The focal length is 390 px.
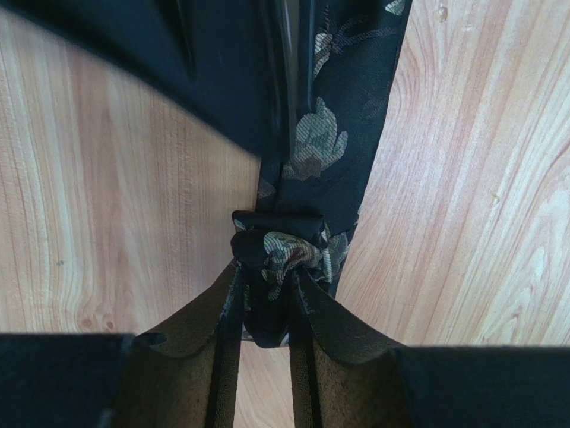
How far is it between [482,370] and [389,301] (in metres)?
0.148

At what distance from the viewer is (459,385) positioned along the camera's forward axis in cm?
3.2

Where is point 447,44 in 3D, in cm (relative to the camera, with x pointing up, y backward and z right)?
(5.7, -13.3, 5.5)

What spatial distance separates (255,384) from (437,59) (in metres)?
0.169

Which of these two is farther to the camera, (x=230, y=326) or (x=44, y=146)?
(x=44, y=146)

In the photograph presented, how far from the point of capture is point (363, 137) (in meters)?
0.141

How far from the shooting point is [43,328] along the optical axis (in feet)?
0.602

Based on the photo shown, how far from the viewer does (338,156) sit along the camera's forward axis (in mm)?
141

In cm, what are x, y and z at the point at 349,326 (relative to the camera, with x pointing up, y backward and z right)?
(-2.4, -8.4, 1.4)

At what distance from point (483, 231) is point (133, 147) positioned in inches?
5.69

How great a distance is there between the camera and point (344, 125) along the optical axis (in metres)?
0.137

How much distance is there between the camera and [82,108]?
14.1 centimetres

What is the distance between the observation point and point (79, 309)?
0.179m

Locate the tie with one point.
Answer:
[329,134]

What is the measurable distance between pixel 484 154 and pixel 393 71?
49 millimetres

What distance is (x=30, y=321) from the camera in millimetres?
182

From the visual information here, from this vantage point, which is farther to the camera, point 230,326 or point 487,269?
point 487,269

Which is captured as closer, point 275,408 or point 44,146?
point 44,146

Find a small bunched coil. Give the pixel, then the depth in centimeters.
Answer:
[282, 254], 13.4 centimeters
